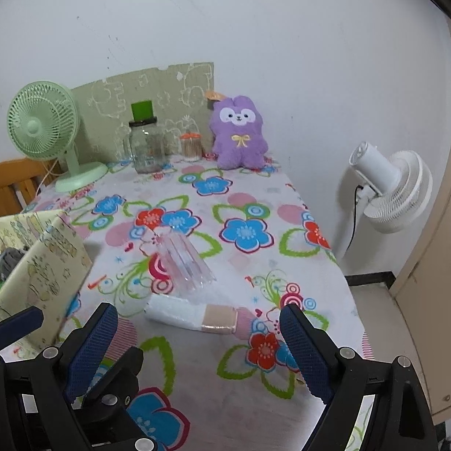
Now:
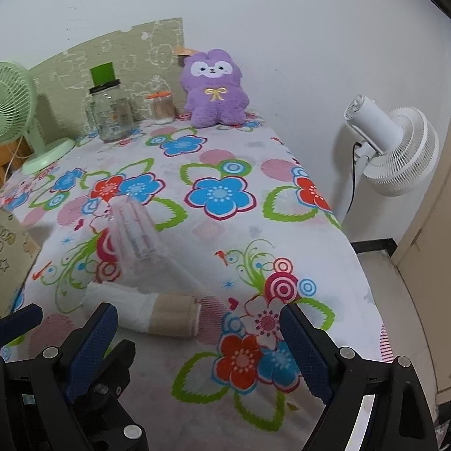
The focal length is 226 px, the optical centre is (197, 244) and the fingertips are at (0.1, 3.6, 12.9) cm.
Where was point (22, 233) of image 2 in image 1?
[81, 249]
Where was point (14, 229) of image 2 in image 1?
[76, 245]
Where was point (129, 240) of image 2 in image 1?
[183, 265]
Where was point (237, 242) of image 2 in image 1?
[260, 270]
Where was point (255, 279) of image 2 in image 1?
[273, 297]
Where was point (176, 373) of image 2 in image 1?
[220, 358]
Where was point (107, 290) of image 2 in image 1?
[167, 300]
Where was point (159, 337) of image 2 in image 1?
[207, 334]
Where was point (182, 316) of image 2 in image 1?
[225, 320]
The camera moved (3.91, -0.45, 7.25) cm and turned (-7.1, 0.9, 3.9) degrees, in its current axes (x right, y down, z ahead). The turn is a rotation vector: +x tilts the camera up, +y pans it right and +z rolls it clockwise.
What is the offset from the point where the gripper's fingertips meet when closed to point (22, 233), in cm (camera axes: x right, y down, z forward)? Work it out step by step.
In image 1: (81, 249)
Lens distortion: too large to triangulate
Depth: about 20.1 cm
Right of the camera: about -20.1 cm
Down from the camera: about -1.3 cm
From the fingertips = (right, down, depth) - fingertips = (-20.1, -1.3, 20.1) - (0.1, 3.6, 12.9) = (-20.2, -4.9, 7.2) cm
Is that point where the fingertips would close? no
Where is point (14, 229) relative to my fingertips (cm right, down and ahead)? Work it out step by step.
In image 1: (76, 245)
Lens distortion: too large to triangulate
Depth: about 18.8 cm
Right of the camera: about -20.3 cm
Down from the camera: about -1.7 cm
From the fingertips = (right, down, depth) - fingertips = (-20.3, -1.7, 18.8) - (0.1, 3.6, 12.9) = (-20.4, -5.3, 5.9) cm
Is that point where the fingertips would close? no
